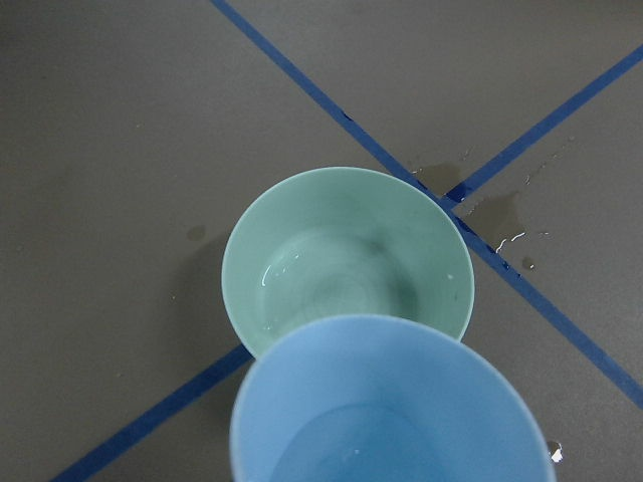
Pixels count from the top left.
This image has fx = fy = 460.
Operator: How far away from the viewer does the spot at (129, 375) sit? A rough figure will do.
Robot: About 9 in.
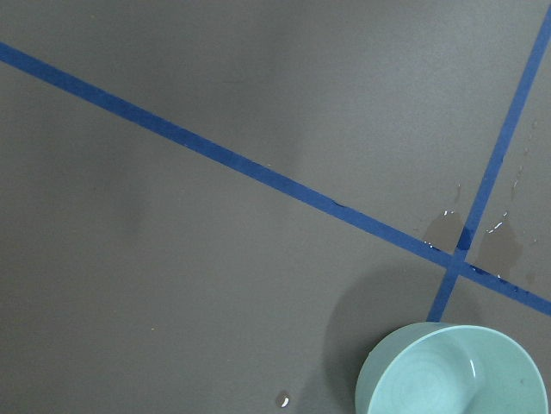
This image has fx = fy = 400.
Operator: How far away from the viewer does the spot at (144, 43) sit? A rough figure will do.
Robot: About 10 in.
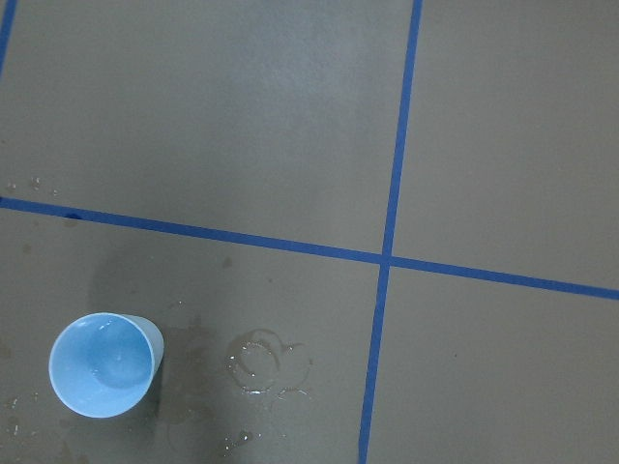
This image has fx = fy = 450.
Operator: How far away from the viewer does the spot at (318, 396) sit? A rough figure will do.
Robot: About 17 in.
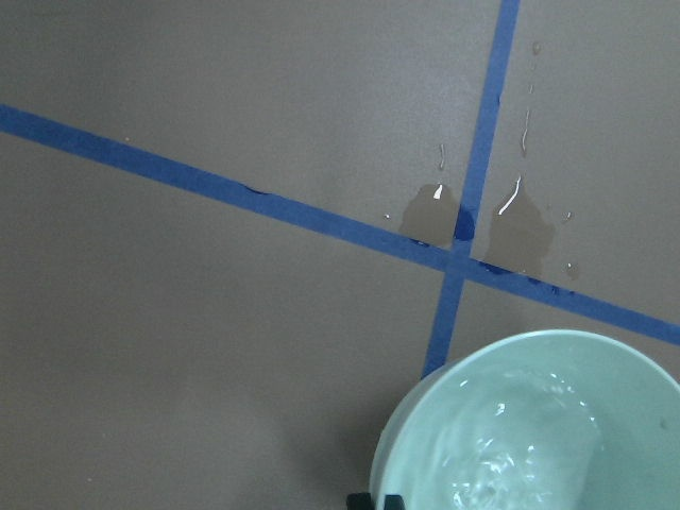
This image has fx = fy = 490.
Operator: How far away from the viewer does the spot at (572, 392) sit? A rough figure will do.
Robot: About 8 in.
